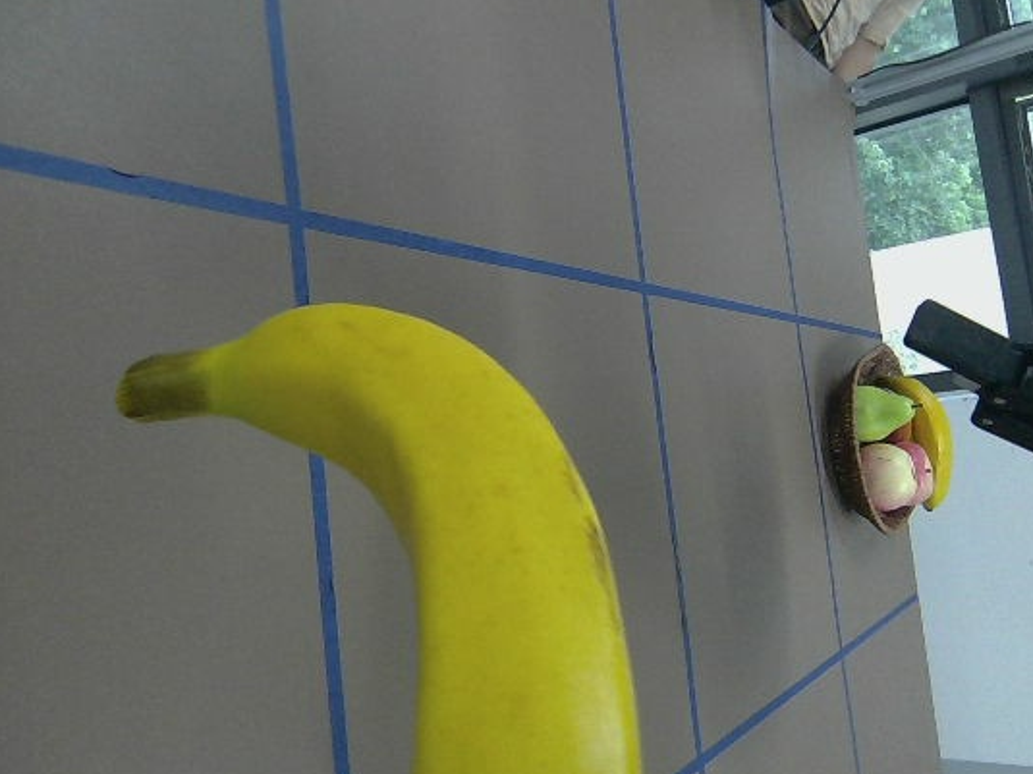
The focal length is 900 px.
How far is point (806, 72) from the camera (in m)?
1.249
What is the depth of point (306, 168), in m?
0.479
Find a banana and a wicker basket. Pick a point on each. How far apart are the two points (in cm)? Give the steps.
Banana: pixel (933, 435), depth ≈ 117.7 cm
Wicker basket: pixel (877, 365), depth ≈ 123.3 cm
Difference in the image plane ≈ 10.5 cm
Depth difference = 123.3 − 117.7 = 5.6 cm
Straight-line distance = √(difference in the image plane² + depth difference²) = √(10.5² + 5.6²) = 11.9 cm
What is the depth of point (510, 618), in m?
0.104
